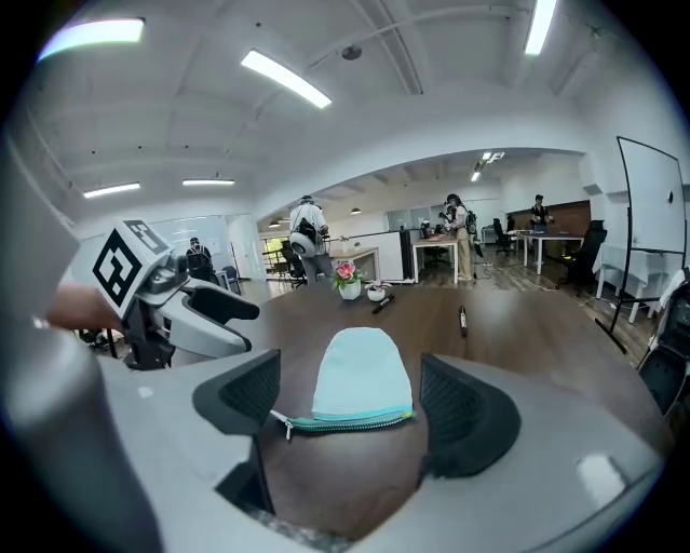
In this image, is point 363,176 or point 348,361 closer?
point 348,361

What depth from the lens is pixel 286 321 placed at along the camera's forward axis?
0.526m

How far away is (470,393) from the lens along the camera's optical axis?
0.041 metres

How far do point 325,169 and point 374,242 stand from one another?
5.995ft

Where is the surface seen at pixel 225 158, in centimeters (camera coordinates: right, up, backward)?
(-277.2, 270.4, -274.1)

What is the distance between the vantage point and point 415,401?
0.637ft

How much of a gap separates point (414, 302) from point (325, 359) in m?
0.351

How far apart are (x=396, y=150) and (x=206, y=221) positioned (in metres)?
4.850

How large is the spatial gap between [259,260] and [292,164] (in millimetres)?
2766

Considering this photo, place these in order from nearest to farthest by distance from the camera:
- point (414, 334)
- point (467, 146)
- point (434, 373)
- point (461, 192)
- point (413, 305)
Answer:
point (434, 373)
point (414, 334)
point (413, 305)
point (467, 146)
point (461, 192)

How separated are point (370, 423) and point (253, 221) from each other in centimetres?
529.5

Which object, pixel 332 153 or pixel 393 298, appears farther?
pixel 332 153

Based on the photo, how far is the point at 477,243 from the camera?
2.308 m

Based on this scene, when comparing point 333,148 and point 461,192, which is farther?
point 461,192

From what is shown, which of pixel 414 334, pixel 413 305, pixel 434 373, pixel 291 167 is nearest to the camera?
pixel 434 373

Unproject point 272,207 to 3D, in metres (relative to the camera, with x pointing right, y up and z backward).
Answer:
(-2.002, 1.887, -4.082)

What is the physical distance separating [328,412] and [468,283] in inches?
113.44

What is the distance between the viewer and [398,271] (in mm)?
2744

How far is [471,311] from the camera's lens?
380mm

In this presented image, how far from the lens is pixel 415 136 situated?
1935 mm

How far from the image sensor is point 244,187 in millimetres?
4019

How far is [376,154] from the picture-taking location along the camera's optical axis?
2357 mm

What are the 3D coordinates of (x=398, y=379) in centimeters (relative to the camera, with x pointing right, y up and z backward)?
(8.5, -16.4, -22.7)
